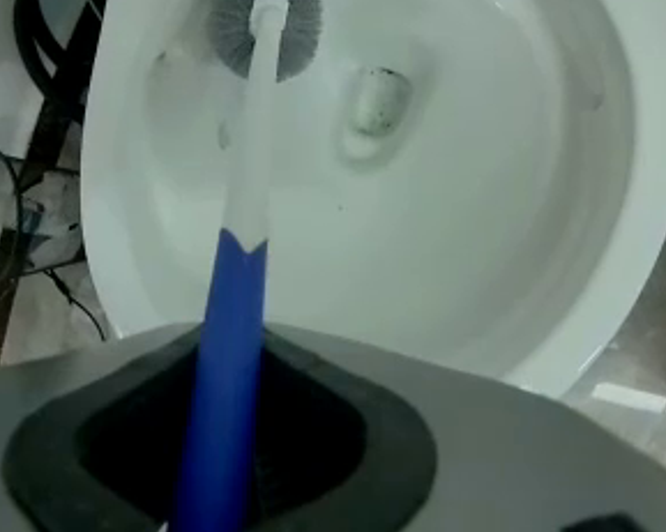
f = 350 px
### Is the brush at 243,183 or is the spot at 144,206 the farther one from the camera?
spot at 144,206

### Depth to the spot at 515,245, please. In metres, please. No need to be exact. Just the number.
0.25

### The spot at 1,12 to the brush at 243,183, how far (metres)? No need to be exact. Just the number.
0.71

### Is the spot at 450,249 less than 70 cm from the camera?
Yep.

